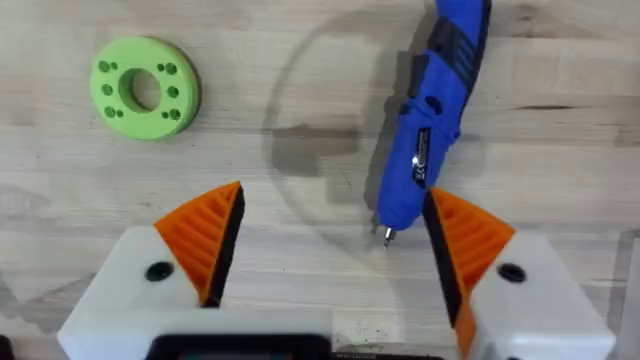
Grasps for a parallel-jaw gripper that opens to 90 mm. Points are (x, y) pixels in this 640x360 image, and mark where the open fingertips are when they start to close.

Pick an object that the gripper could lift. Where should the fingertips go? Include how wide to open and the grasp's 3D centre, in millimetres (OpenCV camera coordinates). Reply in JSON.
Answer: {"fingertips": [[134, 25], [149, 87]], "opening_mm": 52, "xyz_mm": [-159, -103, 320]}

